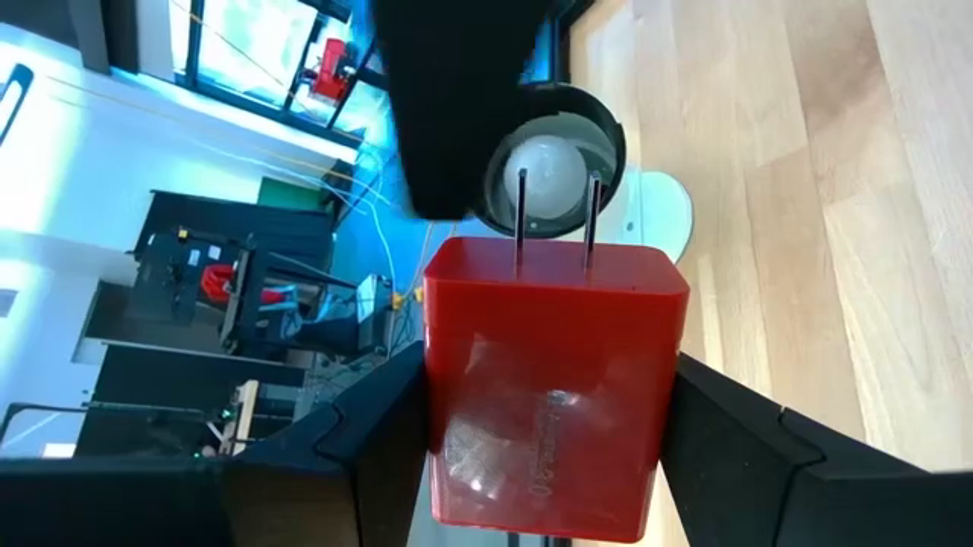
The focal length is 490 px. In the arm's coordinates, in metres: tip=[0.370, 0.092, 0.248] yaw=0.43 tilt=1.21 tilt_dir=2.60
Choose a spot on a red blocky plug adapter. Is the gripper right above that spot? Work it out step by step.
Red blocky plug adapter: at (548, 386)
Going straight down, the gripper lands at: (968, 472)
Error right in the picture ≈ 0.015 m (as if seen from straight overhead; perspective puts the point's pixel left of the landing spot)
Error up in the picture ≈ -0.011 m (as if seen from straight overhead; perspective puts the point's pixel above the landing spot)
Picture right, in the arm's axes = (cos(yaw), sin(yaw)) = (cos(0.43), sin(0.43)) = (0.909, 0.417)
Picture up, in the arm's axes = (-sin(yaw), cos(yaw)) = (-0.417, 0.909)
Move = error right · picture right + error up · picture up = 0.015 · (0.909, 0.417) + (-0.011) · (-0.417, 0.909) = (0.018, -0.004) m
New position = tip + move = (0.370, 0.092) + (0.018, -0.004) = (0.388, 0.088) m
Length of the move = √(0.018² + (-0.004)²) = 0.018 m
Lined up (within 0.02 m)? 0.018 < 0.02, so yes
